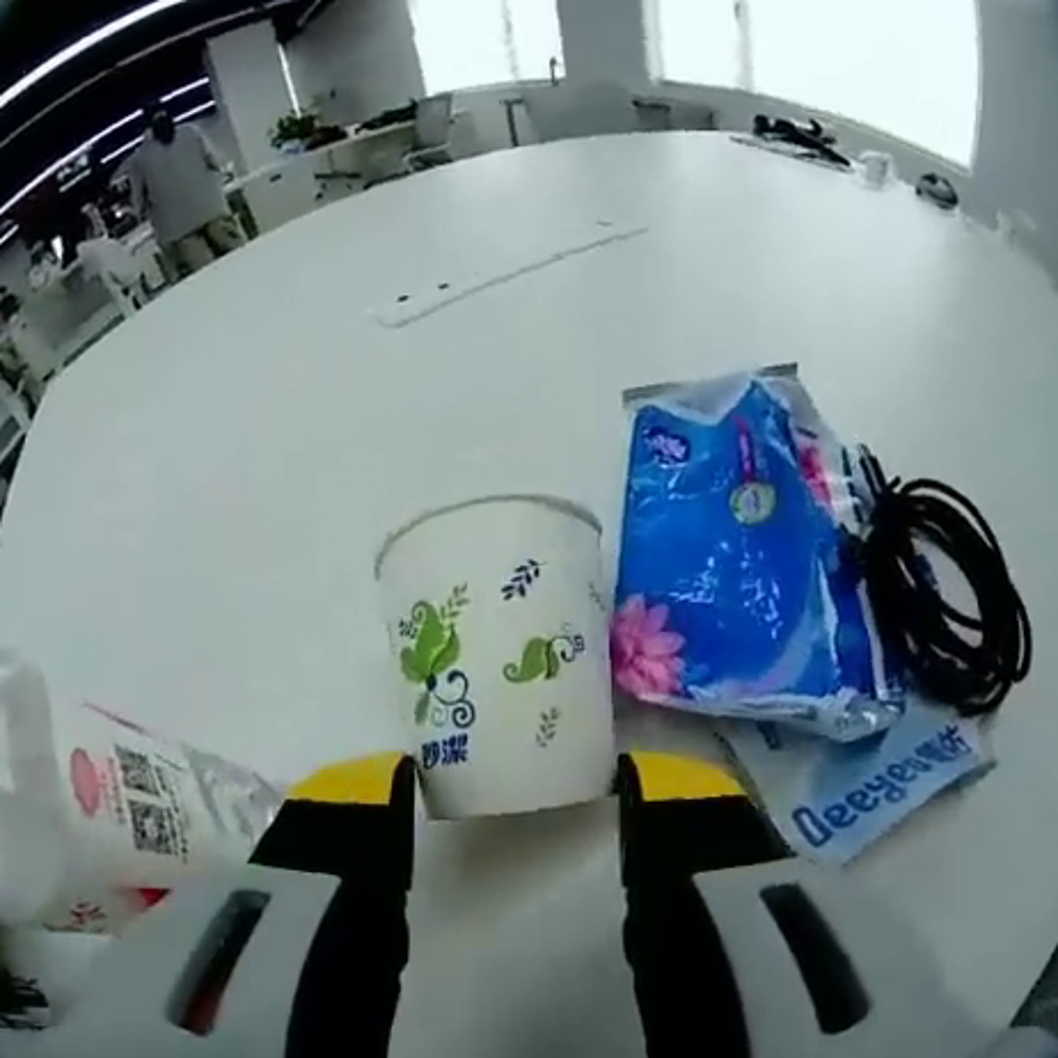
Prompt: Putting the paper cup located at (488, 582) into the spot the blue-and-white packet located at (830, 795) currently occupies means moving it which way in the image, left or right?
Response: right

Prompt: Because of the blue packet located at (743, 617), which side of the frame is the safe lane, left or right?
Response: left

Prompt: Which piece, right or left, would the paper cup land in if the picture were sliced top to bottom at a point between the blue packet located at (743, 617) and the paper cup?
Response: left

